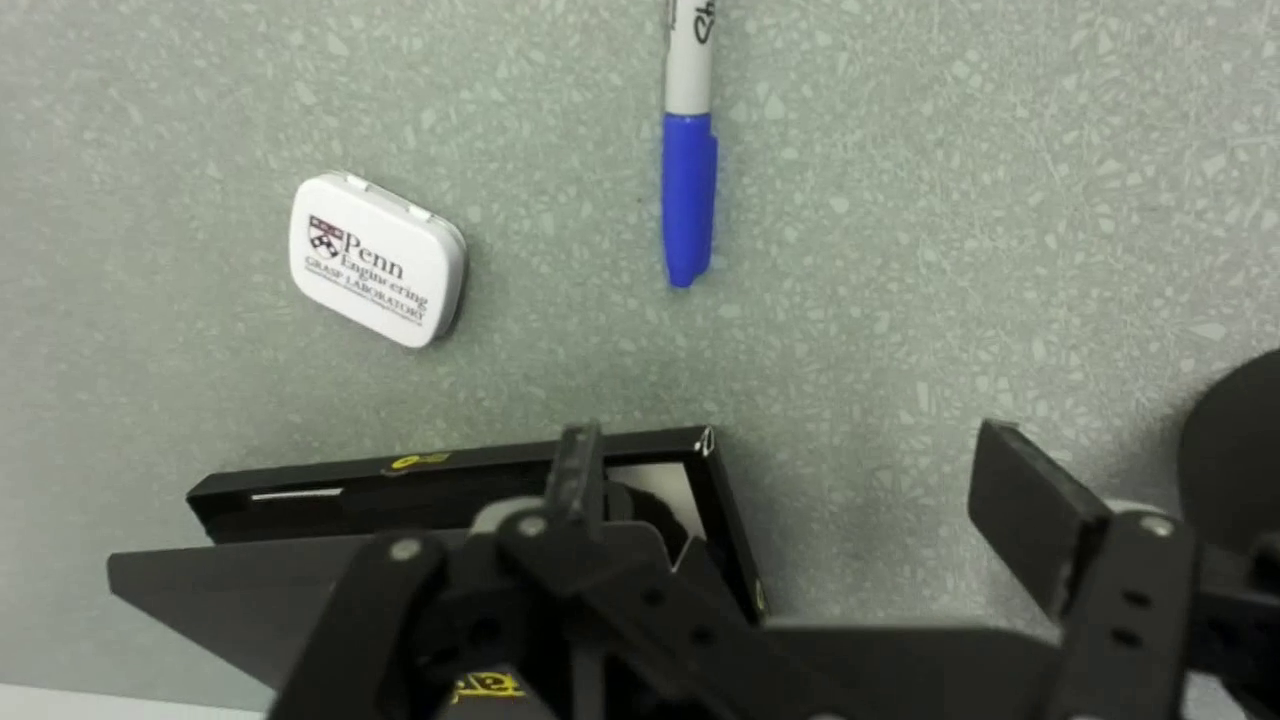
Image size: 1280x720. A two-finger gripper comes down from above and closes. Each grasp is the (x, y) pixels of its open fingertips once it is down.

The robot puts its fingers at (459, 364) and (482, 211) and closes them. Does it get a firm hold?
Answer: No

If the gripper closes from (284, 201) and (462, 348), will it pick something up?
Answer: Yes

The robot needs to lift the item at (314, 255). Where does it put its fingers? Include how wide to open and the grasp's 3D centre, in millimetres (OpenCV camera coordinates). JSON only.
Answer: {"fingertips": [[282, 201], [488, 309]], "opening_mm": 82, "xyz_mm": [-90, -38, 258]}

